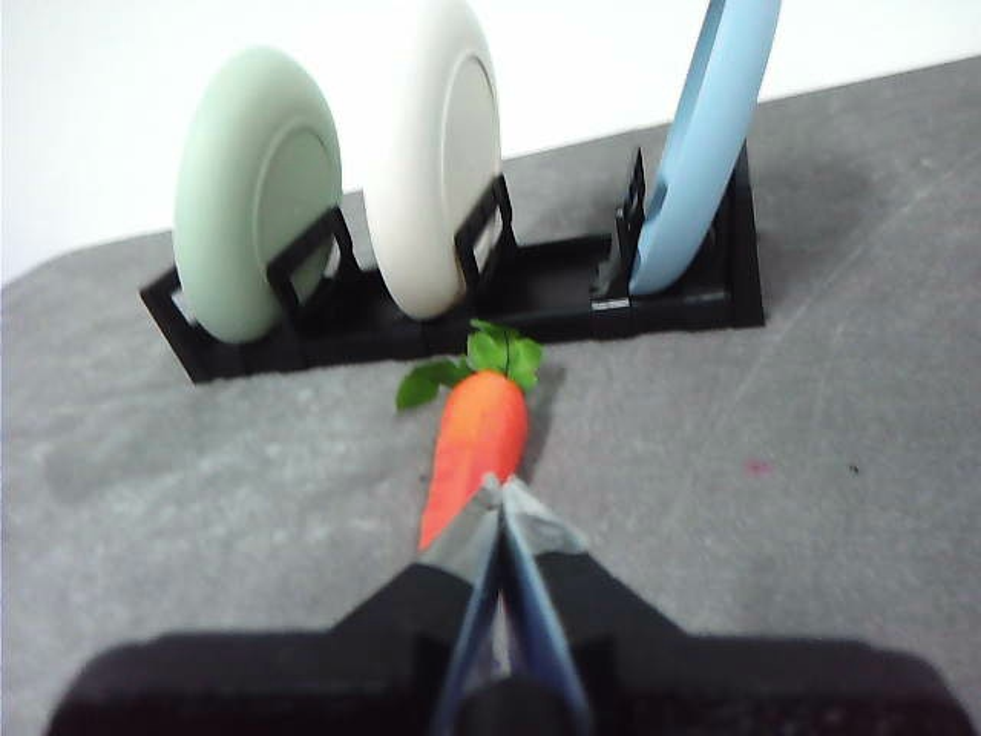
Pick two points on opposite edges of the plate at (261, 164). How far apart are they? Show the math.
Actual span ≈ 16.9 cm
Edge pixels: (190, 311), (308, 75)
Span in the image = √((308 − 190)² + (311 − 75)²) = 264 px
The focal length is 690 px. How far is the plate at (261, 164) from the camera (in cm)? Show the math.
Depth = focal length × actual span / span in the image = 690 × 16.9 / 264 = 44.2 cm
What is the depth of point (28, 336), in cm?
72.6
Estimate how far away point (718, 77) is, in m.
0.290
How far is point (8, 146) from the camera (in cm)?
90.5
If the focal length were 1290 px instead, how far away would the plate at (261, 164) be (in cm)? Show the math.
Depth = focal length × actual span / span in the image = 1290 × 16.9 / 264 = 82.6 cm
